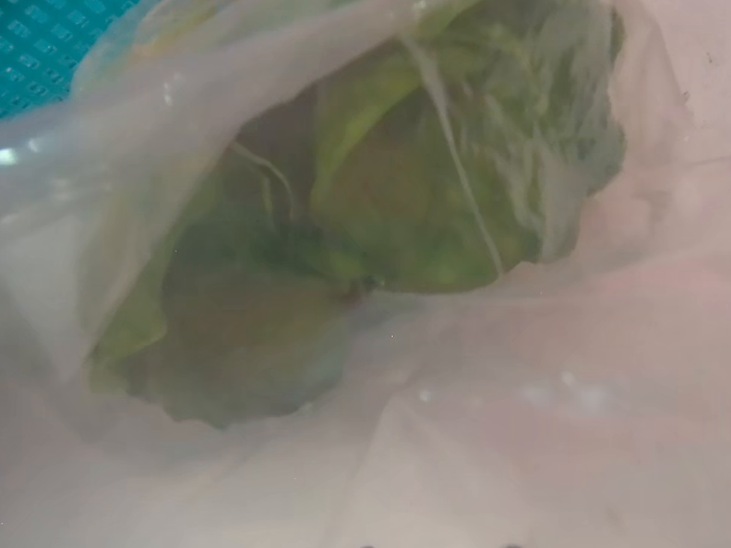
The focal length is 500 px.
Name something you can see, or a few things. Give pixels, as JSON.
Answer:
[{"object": "cabbages", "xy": [445, 154]}]

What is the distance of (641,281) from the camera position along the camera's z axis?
7.61 inches

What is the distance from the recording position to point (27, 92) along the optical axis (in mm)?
299

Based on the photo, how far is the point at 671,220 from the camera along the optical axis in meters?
0.20

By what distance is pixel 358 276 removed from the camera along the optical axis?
16.7 centimetres

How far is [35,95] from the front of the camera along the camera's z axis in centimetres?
30.4

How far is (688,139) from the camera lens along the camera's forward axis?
0.20m

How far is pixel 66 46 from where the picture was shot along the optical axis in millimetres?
289
